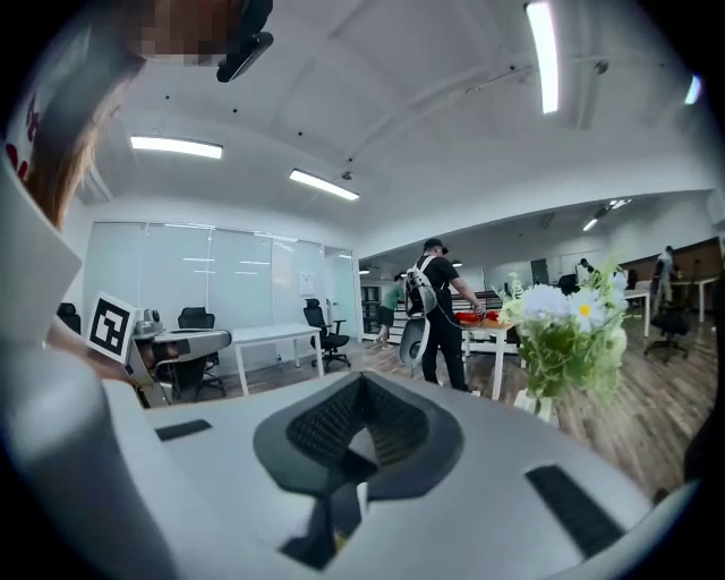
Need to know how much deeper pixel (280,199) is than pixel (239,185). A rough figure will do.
Something like 54 cm.
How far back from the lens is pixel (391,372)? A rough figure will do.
Roughly 221 cm from the viewpoint.
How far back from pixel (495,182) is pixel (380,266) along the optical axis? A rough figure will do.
Something like 439 cm.
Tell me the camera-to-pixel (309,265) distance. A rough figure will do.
The camera is 328 cm from pixel (309,265).
